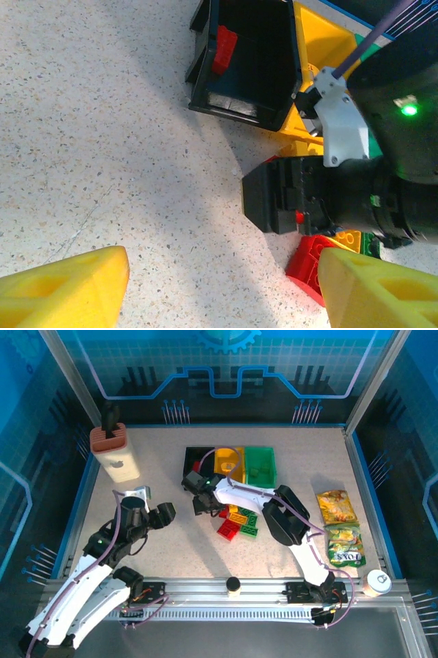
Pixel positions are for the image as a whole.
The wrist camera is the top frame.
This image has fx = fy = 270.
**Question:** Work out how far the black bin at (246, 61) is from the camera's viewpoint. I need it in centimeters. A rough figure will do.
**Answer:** ~39cm

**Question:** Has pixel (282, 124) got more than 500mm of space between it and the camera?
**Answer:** No

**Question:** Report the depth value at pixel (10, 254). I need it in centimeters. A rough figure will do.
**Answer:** ~21cm

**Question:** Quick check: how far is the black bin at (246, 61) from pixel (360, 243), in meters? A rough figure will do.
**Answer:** ~0.30m

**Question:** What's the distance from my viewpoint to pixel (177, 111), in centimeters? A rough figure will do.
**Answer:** ~32cm

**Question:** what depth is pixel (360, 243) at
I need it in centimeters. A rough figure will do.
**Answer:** ~35cm

